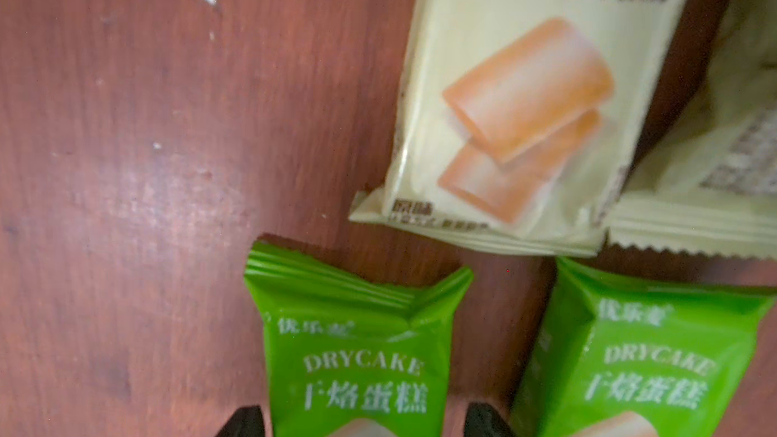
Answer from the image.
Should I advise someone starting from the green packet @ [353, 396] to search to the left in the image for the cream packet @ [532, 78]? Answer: no
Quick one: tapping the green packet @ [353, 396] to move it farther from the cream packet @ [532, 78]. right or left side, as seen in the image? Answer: right
